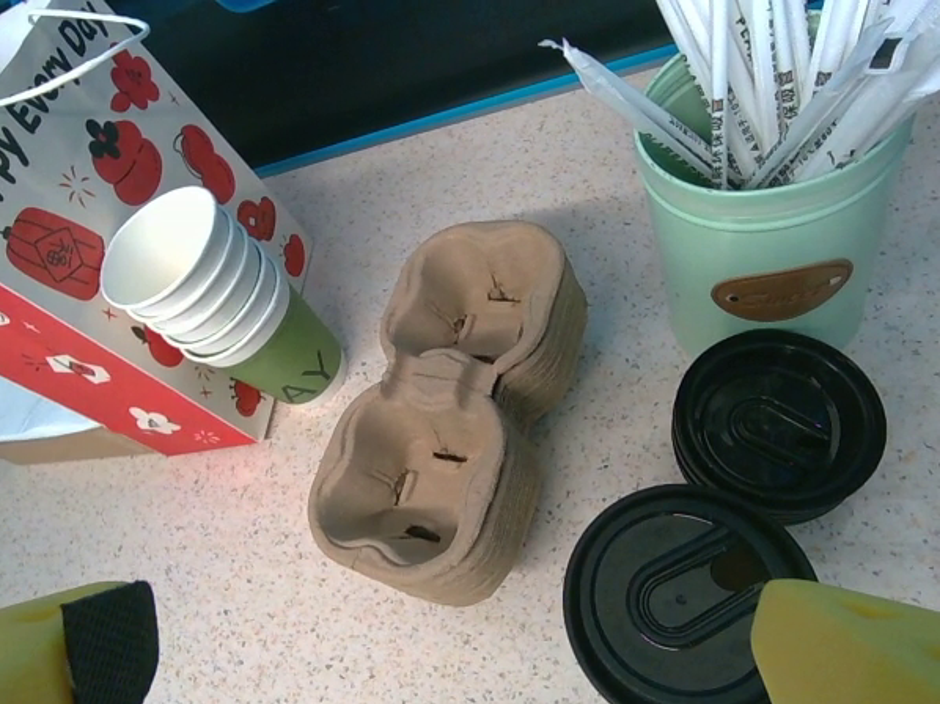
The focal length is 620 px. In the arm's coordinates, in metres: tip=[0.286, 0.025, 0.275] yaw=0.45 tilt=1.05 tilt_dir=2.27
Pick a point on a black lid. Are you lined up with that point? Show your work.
Black lid: pixel (686, 605)
Going straight down, the gripper lands at: (619, 688)
Offset right in the picture ≈ 0.027 m
Offset up in the picture ≈ 0.025 m
Picture right, in the arm's axes = (cos(yaw), sin(yaw)) = (cos(0.45), sin(0.45)) = (0.900, 0.435)
Picture up, in the arm's axes = (-sin(yaw), cos(yaw)) = (-0.435, 0.900)
Move = offset right · picture right + offset up · picture up = 0.027 · (0.900, 0.435) + 0.025 · (-0.435, 0.900) = (0.013, 0.034) m
New position = tip + move = (0.286, 0.025) + (0.013, 0.034) = (0.299, 0.059) m
Length of the move = √(0.013² + 0.034²) = 0.036 m
Lined up (within 0.02 m)? 0.036 ≥ 0.02, so no
